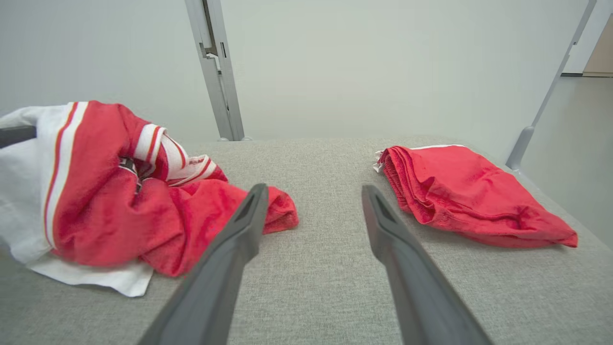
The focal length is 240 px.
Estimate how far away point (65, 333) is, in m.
0.162
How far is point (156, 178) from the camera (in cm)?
23.6
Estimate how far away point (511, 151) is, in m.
0.803
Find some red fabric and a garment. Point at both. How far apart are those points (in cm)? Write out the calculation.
Red fabric: at (462, 197), depth: about 21.3 cm
Garment: at (116, 204), depth: about 18.1 cm
Difference across the image: about 29.1 cm
Depth difference = 21.3 - 18.1 = 3.2 cm
Total distance = sqrt(difference across the image^2 + depth difference^2) = sqrt(29.1^2 + 3.2^2) = 29.3 cm
